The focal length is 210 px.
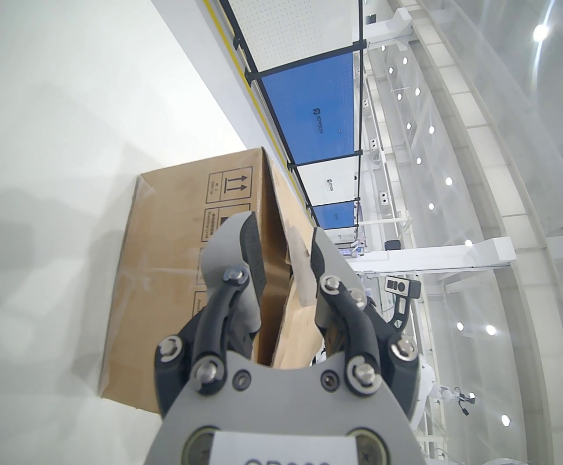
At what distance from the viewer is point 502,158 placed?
398.4 centimetres

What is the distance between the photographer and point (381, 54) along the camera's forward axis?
21.383ft

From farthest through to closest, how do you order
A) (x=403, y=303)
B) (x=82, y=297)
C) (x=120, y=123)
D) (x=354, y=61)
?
1. (x=354, y=61)
2. (x=403, y=303)
3. (x=120, y=123)
4. (x=82, y=297)

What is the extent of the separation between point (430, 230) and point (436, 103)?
11.053 ft

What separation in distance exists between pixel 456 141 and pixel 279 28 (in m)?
5.195

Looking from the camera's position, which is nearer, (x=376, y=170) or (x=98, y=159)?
(x=98, y=159)

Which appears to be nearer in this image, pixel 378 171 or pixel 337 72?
pixel 337 72

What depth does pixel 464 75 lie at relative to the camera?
4453mm

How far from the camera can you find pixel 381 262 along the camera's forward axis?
18.447 feet

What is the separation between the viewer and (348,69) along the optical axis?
78.87 inches

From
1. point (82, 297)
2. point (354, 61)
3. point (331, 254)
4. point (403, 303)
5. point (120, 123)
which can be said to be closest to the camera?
point (331, 254)

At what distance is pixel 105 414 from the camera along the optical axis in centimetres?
18.5

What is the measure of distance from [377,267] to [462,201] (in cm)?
251.5

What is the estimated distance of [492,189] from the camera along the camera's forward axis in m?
3.931

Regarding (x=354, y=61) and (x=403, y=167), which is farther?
(x=403, y=167)

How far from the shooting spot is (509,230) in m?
3.713

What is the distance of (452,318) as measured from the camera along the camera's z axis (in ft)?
17.541

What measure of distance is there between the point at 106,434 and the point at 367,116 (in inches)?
301.66

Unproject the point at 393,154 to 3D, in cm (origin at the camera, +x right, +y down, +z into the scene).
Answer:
(331.4, -244.4, 648.5)

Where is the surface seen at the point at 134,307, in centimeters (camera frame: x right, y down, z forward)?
(-14.6, 7.1, 19.4)

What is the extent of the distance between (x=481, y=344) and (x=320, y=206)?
4847mm

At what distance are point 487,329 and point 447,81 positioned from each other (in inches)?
226.72

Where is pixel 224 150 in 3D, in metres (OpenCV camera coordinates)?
(-0.131, -0.173, 0.440)
